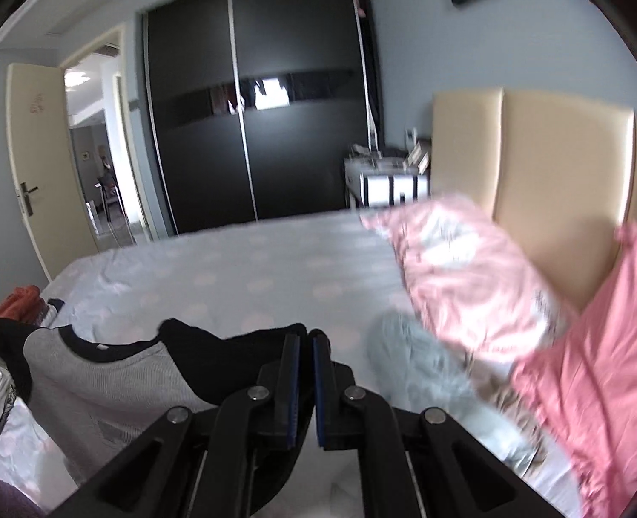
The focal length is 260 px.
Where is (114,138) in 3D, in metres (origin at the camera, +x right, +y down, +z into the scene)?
(-2.259, -1.400, 2.034)

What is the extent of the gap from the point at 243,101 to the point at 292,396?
1892 mm

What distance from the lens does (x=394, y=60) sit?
1.251 meters

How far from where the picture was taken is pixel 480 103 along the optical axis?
2.033ft

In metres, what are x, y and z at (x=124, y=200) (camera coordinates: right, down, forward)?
(-2.329, -0.743, 2.457)

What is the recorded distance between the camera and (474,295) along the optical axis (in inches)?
19.15

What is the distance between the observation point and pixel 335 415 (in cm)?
6.6

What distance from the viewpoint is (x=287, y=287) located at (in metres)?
0.646

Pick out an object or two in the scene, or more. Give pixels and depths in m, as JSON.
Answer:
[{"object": "pale blue garment", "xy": [429, 368], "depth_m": 0.383}]

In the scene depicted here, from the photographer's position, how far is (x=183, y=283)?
2.281 feet

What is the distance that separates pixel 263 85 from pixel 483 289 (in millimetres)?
1742

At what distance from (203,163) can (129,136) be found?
0.683 meters

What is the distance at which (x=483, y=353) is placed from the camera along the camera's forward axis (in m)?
0.395

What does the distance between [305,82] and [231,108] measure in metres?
0.536

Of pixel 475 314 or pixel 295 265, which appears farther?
pixel 295 265

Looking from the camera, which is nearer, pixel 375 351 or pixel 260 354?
pixel 260 354

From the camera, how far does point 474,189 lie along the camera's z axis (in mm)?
775

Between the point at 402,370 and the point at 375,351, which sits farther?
the point at 375,351
